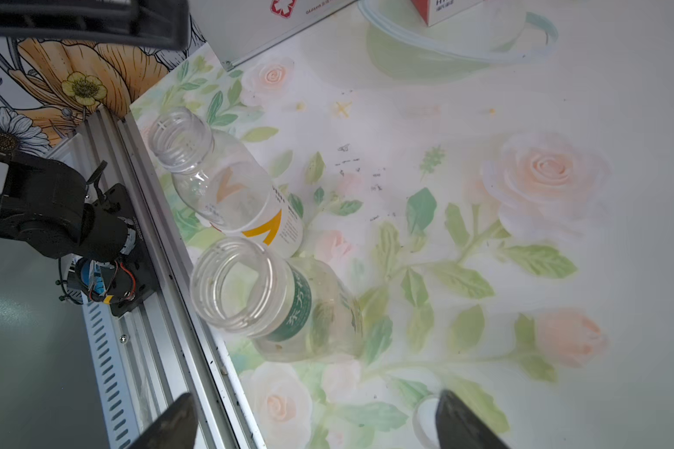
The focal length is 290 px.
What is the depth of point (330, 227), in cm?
34.2
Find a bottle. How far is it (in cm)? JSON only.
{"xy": [223, 184], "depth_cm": 21.9}
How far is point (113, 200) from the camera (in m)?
0.461
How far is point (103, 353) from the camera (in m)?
0.378
